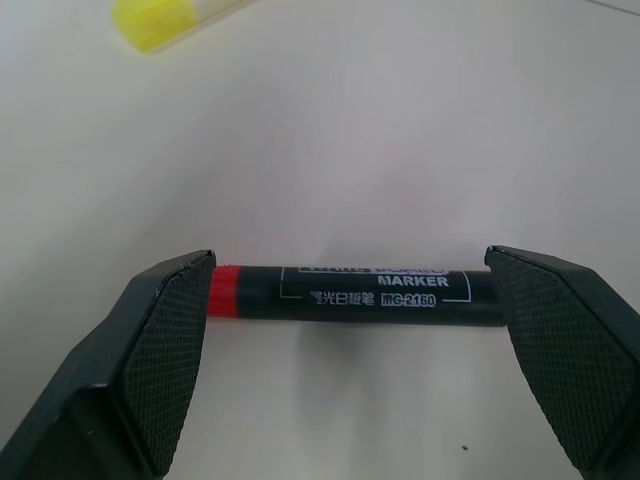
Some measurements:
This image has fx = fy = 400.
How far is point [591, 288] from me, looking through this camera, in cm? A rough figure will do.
It's about 7 centimetres away.
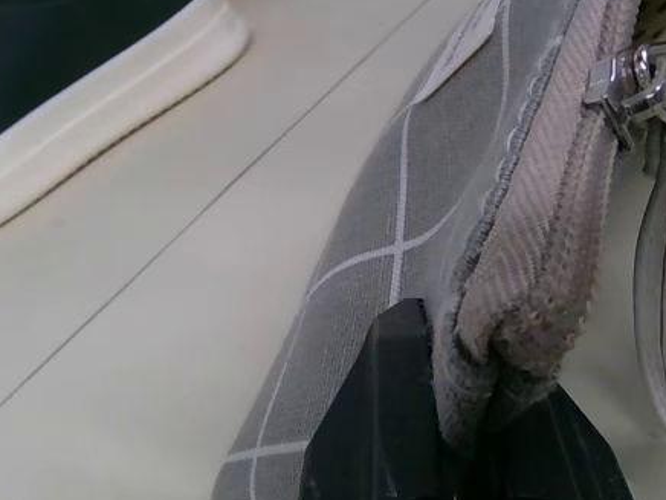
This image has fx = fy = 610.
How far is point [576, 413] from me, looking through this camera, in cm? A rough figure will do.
It's about 6 centimetres away.
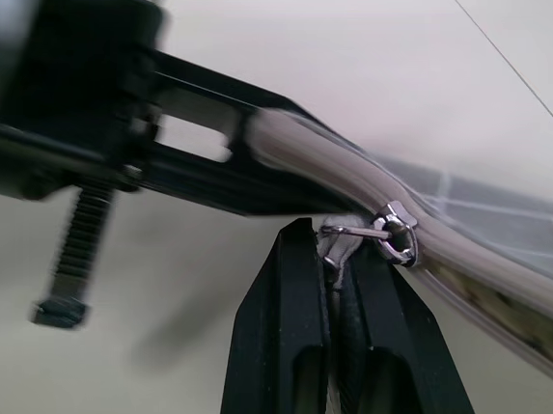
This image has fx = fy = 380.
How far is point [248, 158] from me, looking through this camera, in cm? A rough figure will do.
It's about 9 centimetres away.
